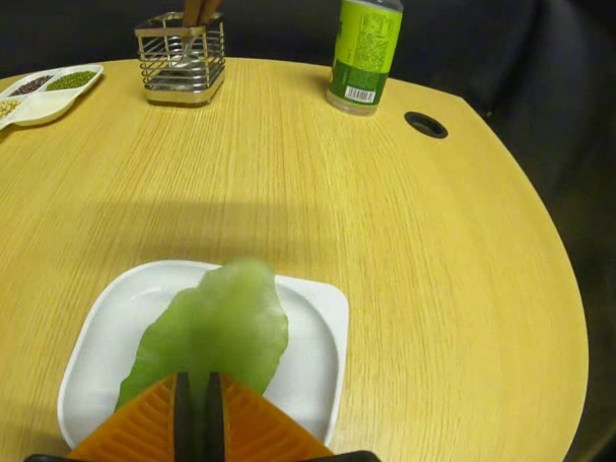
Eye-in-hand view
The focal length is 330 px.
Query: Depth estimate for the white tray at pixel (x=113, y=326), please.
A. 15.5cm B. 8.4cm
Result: A.
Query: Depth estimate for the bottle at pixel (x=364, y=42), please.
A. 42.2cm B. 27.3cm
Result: B.
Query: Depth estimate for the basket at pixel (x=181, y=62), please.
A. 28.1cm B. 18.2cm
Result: A.
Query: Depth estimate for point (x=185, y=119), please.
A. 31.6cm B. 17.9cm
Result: A.
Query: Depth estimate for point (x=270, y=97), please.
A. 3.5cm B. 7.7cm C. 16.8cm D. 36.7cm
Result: D.
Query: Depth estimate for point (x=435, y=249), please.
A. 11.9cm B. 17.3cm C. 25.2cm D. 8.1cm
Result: C.
